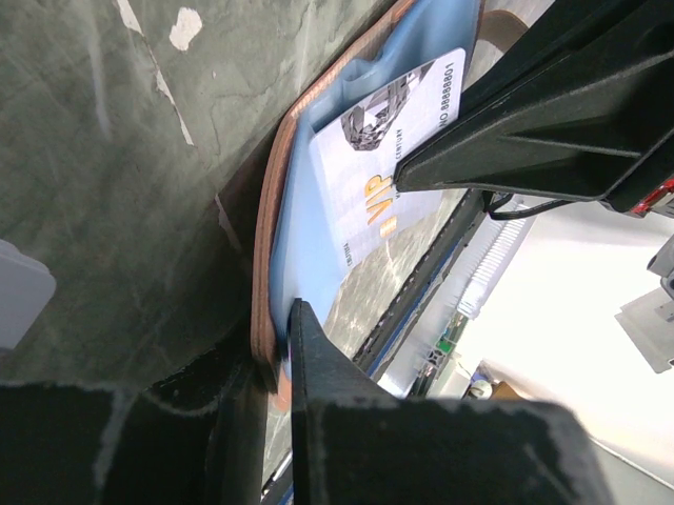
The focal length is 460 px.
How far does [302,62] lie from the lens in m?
0.109

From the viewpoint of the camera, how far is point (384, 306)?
1.030 feet

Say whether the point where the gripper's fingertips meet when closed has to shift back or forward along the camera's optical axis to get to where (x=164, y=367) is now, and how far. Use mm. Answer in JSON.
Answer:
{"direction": "back", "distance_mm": 30}

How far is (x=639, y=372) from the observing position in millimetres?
1734

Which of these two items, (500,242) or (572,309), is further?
(572,309)

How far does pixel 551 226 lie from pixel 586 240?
9.6 centimetres

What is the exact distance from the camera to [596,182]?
17.7 centimetres

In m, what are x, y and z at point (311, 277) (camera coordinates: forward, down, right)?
(0.150, 0.008, -0.009)

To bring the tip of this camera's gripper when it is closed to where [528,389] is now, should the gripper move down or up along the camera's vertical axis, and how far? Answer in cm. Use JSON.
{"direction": "down", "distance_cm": 67.8}

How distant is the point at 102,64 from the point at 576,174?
0.549 ft

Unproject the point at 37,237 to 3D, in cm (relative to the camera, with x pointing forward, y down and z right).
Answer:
(6.9, -0.2, -4.8)

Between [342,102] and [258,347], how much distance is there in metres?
0.069

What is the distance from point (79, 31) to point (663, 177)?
0.176 m

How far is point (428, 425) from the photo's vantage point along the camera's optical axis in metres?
0.032

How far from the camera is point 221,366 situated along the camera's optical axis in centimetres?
8.6

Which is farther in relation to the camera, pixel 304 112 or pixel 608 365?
pixel 608 365

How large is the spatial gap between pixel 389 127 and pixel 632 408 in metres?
2.317

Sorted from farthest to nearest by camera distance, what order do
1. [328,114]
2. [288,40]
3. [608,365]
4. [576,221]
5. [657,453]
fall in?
[657,453], [608,365], [576,221], [328,114], [288,40]

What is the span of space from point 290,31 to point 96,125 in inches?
1.97

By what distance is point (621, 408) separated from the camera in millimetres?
2033

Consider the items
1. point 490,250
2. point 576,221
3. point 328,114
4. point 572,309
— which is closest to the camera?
point 328,114

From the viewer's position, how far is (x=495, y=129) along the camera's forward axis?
0.149 meters

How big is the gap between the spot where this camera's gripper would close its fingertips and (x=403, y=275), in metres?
0.183

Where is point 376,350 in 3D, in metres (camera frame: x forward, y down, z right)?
(0.354, 0.076, 0.030)

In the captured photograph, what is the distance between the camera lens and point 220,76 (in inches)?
3.45

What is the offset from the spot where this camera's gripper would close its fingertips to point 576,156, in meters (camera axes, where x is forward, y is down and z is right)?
(0.028, -0.054, 0.107)

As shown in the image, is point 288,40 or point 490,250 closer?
point 288,40
